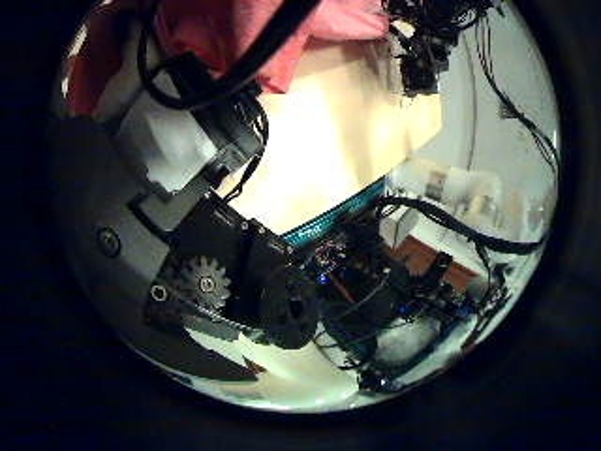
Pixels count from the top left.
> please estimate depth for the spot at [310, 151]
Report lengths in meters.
Roughly 0.201 m from the viewpoint.
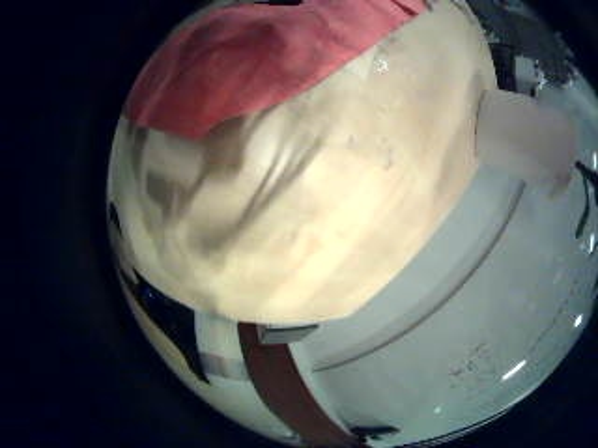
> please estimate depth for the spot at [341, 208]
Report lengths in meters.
Roughly 0.138 m from the viewpoint.
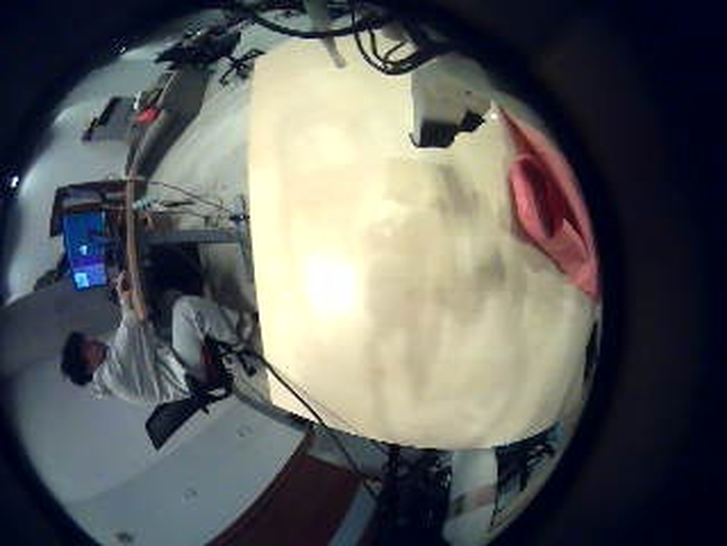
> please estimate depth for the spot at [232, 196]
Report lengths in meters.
Roughly 1.218 m from the viewpoint.
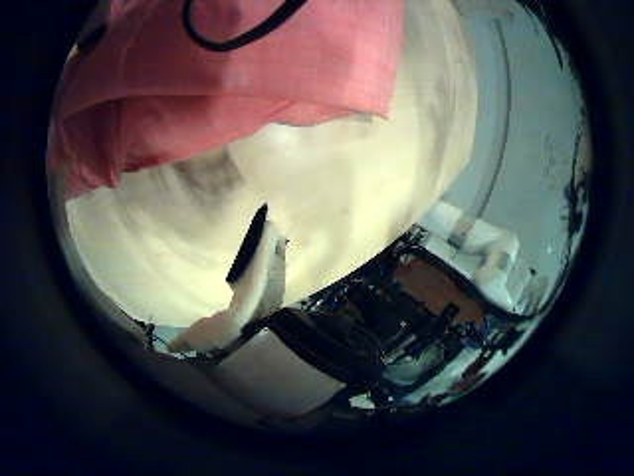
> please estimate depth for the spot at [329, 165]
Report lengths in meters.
Roughly 0.130 m from the viewpoint.
